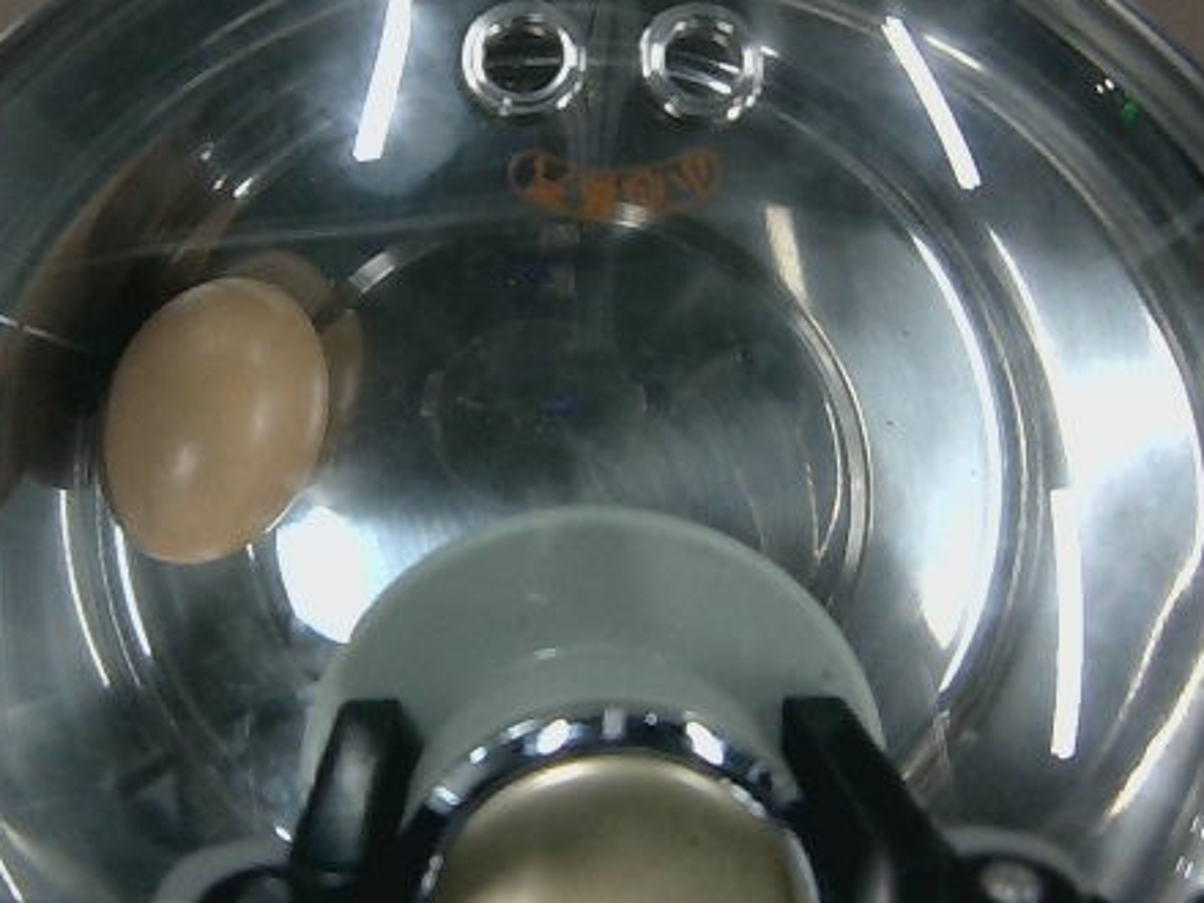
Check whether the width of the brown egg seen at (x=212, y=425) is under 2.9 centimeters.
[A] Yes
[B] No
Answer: [B]
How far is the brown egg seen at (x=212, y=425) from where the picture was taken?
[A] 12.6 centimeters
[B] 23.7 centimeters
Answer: [B]
